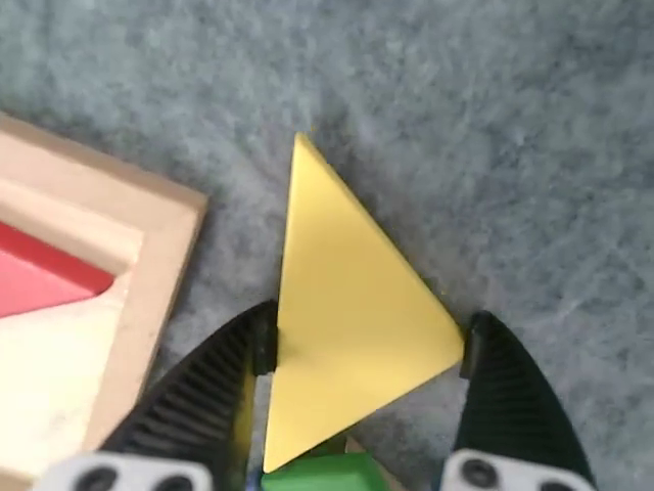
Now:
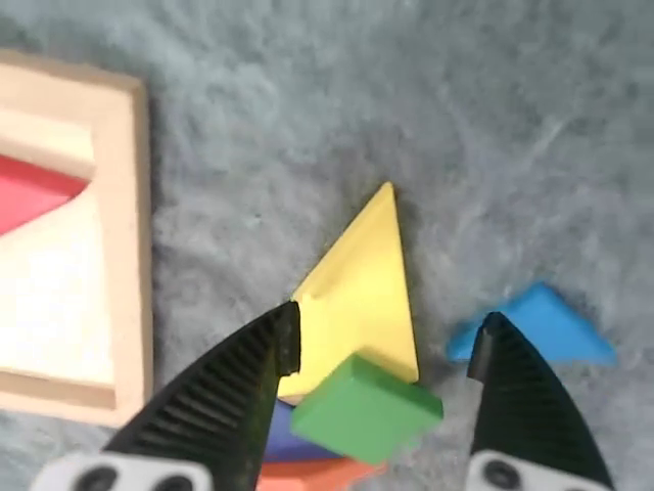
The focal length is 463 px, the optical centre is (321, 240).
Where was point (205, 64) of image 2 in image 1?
[272, 197]
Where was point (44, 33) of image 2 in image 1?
[122, 137]
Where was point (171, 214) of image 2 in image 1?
[189, 322]
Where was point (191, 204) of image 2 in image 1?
[214, 315]
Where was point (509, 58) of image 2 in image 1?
[543, 246]
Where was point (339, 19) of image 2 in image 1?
[405, 186]
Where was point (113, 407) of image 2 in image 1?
out of view
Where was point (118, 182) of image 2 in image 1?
[153, 287]
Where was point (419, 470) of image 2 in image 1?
out of view
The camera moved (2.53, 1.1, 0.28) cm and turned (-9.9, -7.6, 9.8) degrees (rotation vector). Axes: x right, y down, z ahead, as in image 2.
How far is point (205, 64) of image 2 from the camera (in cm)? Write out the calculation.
Same point in image 1: (272, 197)
Lens distortion: small
Without the rotation = (272, 197) rotated by (9.9, 7.6, -9.8) degrees = (319, 119)
Parallax in x = 319 - 205 = 114 px
Pixels from centre = 319 - 321 = -2 px
Depth = (focal length × move right - pixels from centre × move ahead) / parallax = (463 × 2.53 - (-2) × 0.28) / 114 = (1171.39 - (-0.56)) / 114 = 1171.95 / 114 = 10.3 cm
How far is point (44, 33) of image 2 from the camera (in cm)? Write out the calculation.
Same point in image 1: (122, 137)
Lens distortion: small
Without the rotation = (122, 137) rotated by (9.9, 7.6, -9.8) degrees = (162, 88)
Parallax in x = 162 - 44 = 118 px
Pixels from centre = 162 - 321 = -159 px
Depth = (focal length × move right - pixels from centre × move ahead) / parallax = (463 × 2.53 - (-159) × 0.28) / 118 = (1171.39 - (-44.52)) / 118 = 1215.91 / 118 = 10.3 cm
